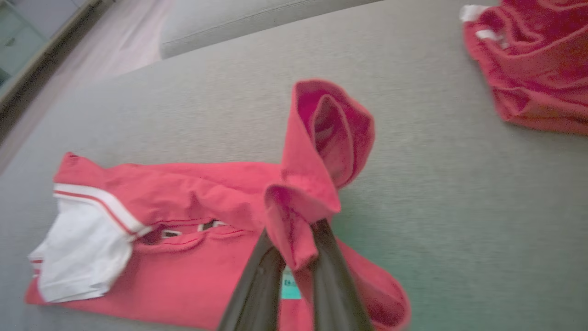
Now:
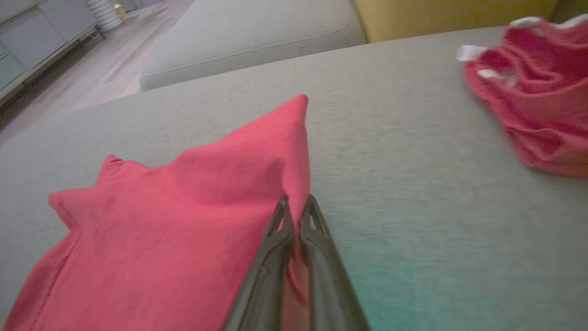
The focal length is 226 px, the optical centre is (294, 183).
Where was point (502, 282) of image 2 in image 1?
[462, 212]
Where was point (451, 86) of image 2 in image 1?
[451, 46]
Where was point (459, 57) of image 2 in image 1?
[461, 17]
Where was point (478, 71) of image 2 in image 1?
[477, 32]
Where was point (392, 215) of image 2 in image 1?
[381, 163]
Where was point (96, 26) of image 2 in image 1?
out of view
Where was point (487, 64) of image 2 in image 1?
[486, 24]
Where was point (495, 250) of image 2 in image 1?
[461, 189]
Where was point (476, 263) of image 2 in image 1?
[444, 198]
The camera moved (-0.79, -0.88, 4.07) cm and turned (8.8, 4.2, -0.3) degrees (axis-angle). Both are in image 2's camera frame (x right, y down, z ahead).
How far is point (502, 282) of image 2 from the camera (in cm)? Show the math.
Same point in image 1: (462, 212)
Lens distortion: too large to triangulate
Depth ≈ 12.0 cm
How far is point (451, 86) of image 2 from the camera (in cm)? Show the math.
Same point in image 1: (451, 46)
Lens distortion: small
Without the rotation = (451, 46) rotated by (-8.8, -4.2, 0.3) degrees = (418, 95)
Parallax in x = 418 − 451 = -33 px
Pixels from centre = 418 − 294 = 124 px
Depth = (focal length × move right − pixels from centre × move ahead) ÷ parallax = (226 × (-0.79) − 124 × 4.07) ÷ (-33) = (-178.54 − 504.68) ÷ (-33) = -683.22 ÷ (-33) = 20.7 cm
